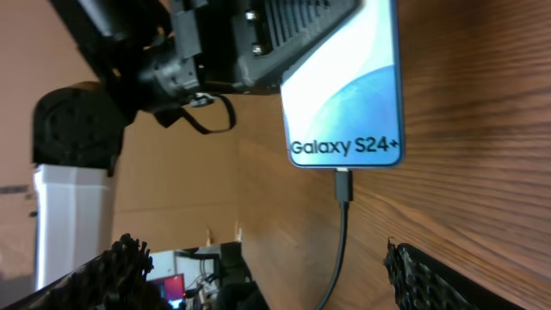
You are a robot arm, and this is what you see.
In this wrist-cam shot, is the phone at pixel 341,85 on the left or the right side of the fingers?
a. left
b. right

b. right

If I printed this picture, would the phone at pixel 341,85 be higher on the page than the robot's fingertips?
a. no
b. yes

b. yes

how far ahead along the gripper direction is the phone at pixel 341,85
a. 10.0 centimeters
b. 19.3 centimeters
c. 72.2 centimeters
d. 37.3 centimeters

a. 10.0 centimeters

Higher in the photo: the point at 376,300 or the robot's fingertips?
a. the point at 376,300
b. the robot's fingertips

b. the robot's fingertips

